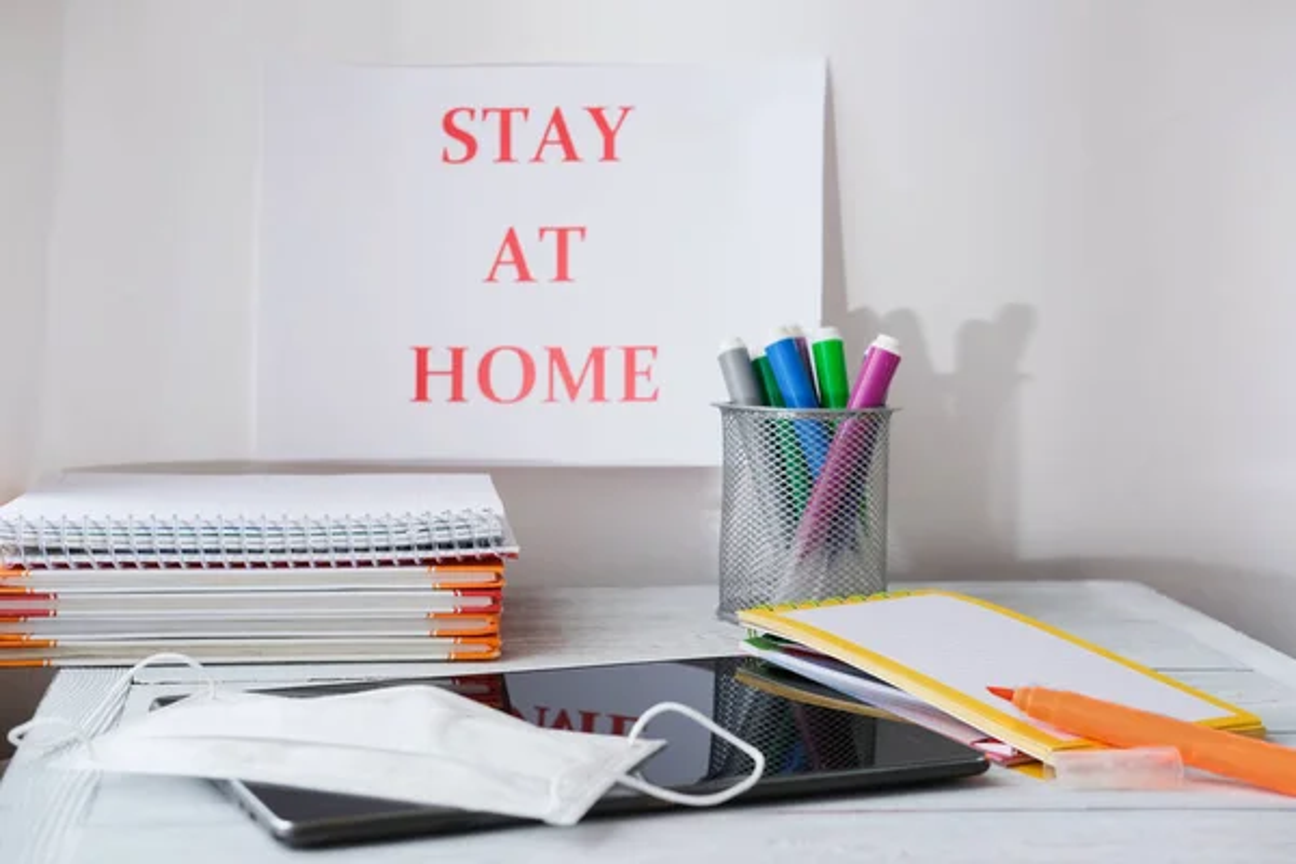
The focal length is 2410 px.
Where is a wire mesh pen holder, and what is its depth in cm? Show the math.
Position in the image: (802, 504)
Edges: (776, 601), (824, 409)
Apparent size = √((824 - 776)² + (601 - 409)²) = 198 px
Actual size ≈ 9.0 cm
Distance = focal length × actual size / apparent size = 2410 × 9.0 / 198 = 109.5 cm
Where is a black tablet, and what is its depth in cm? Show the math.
Position in the image: (687, 761)
Edges: (227, 787), (979, 754)
Apparent size = √((979 - 227)² + (787 - 754)²) = 753 px
Actual size ≈ 28.1 cm
Distance = focal length × actual size / apparent size = 2410 × 28.1 / 753 = 89.9 cm
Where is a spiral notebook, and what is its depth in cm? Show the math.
Position in the image: (981, 659)
Edges: (739, 612), (1262, 724)
Apparent size = √((1262 - 739)² + (724 - 612)²) = 535 px
Actual size ≈ 21.5 cm
Distance = focal length × actual size / apparent size = 2410 × 21.5 / 535 = 96.9 cm
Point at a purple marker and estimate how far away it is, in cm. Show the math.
Position in the image: (849, 450)
Edges: (802, 556), (891, 338)
Apparent size = √((891 - 802)² + (556 - 338)²) = 235 px
Actual size ≈ 10.6 cm
Distance = focal length × actual size / apparent size = 2410 × 10.6 / 235 = 108.7 cm
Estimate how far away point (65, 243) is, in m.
1.17
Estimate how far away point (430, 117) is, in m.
1.19
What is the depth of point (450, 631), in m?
1.02
